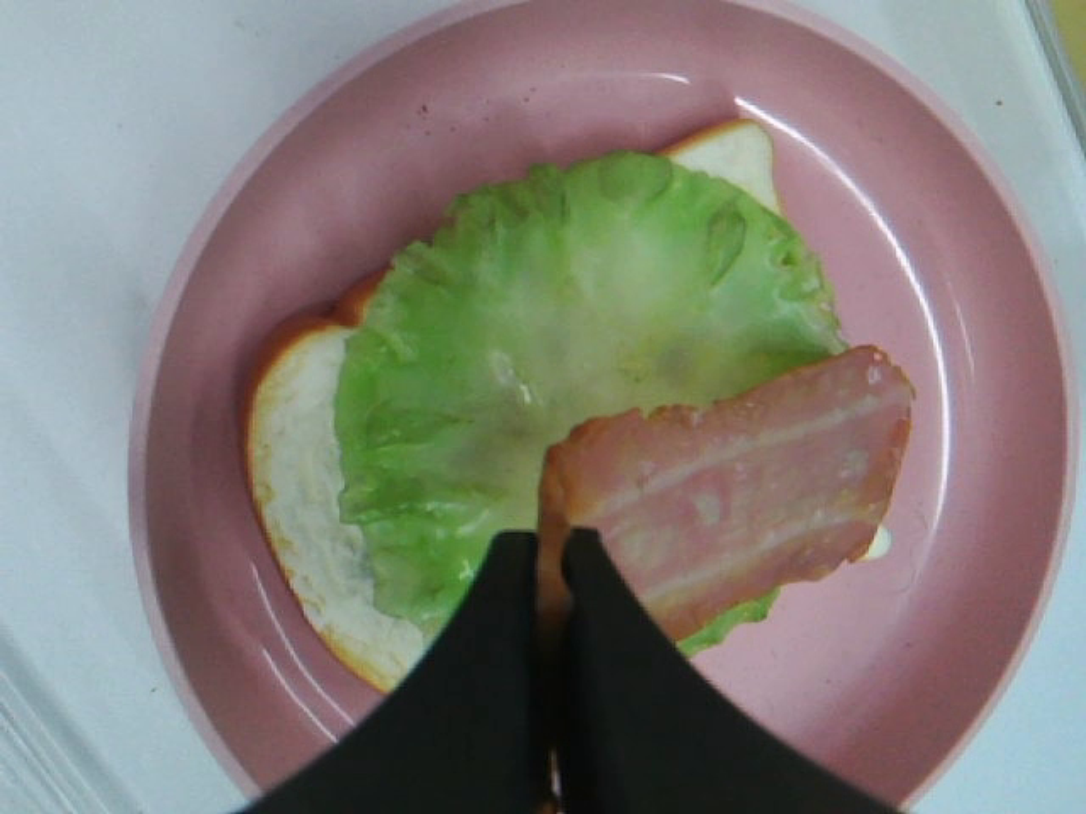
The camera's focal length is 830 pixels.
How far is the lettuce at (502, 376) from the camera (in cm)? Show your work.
Actual span ≈ 10.4 cm
Endpoints: (345, 486), (753, 201)
Span in the image = √((753 - 345)² + (486 - 201)²) = 498 px
Depth = focal length · actual span / span in the image = 830 · 10.4 / 498 = 17.3 cm
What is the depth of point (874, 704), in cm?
21.7
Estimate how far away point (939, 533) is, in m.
0.219
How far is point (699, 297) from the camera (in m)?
0.178
